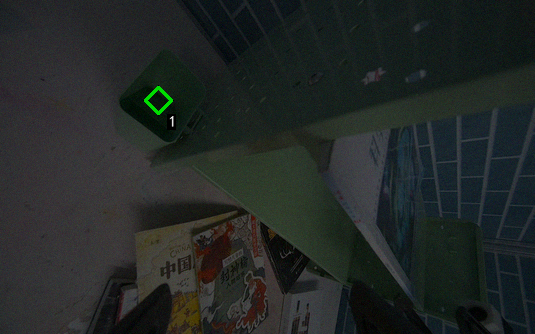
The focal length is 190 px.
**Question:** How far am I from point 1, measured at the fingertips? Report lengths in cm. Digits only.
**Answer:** 29.5

